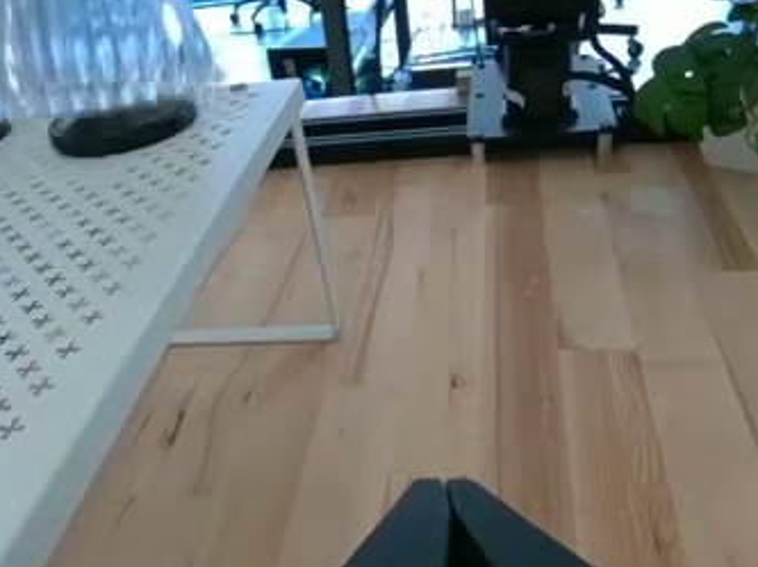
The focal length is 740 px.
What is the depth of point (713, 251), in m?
0.506
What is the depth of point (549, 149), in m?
0.669
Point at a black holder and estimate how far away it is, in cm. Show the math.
Pixel: (110, 133)
Endpoints: (54, 144), (196, 114)
Size in pixels = sqrt((196 - 54)**2 + (144 - 114)**2) = 145 px
Real size ~ 6.6 cm
Depth = focal length * real size / size in pixels = 740 * 6.6 / 145 = 33.7 cm
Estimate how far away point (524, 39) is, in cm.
62.0
